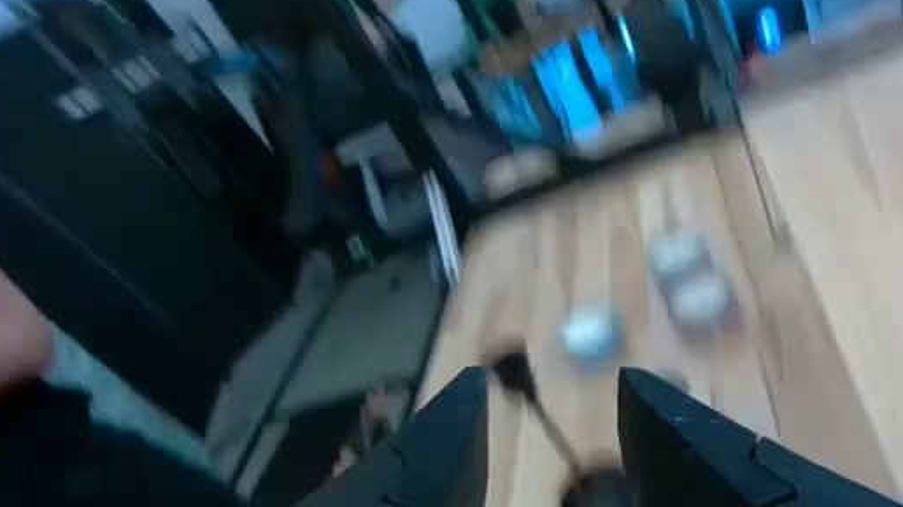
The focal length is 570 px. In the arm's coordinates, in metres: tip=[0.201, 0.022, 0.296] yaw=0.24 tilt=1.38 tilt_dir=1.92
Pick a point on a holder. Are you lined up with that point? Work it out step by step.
Holder: pixel (600, 500)
Where the gripper would land, going straight down: below the image
Gap right in the image ≈ -0.094 m
Gap up in the image ≈ 0.202 m
Image right, in the arm's axes = (cos(yaw), sin(yaw)) = (cos(0.24), sin(0.24)) = (0.971, 0.238)
Image up, in the arm's axes = (-sin(yaw), cos(yaw)) = (-0.238, 0.971)
Move = gap right × image right + gap up × image up = -0.094 × (0.971, 0.238) + 0.202 × (-0.238, 0.971) = (-0.139, 0.174) m
Target = tip + move = (0.201, 0.022) + (-0.139, 0.174) = (0.062, 0.196) m
Distance to move = √((-0.139)² + 0.174²) = 0.223 m
Lined up (within 0.02 m)? 0.223 ≥ 0.02, so no
